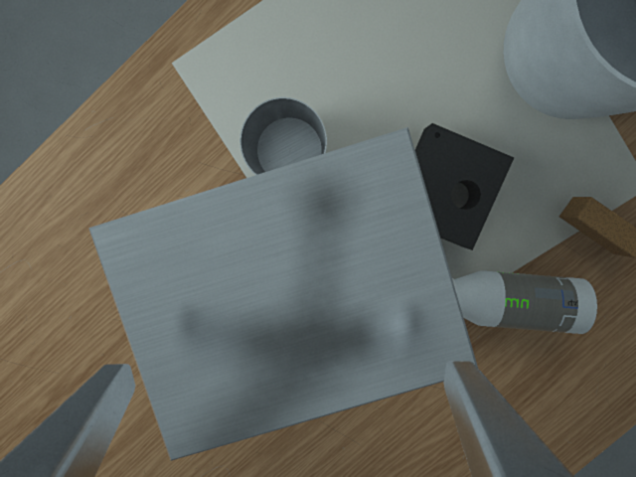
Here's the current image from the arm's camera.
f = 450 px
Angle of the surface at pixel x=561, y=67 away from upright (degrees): 2
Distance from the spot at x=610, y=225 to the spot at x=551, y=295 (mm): 79
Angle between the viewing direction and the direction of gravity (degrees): 5
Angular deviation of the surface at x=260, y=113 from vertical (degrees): 2
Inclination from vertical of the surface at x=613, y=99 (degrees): 2
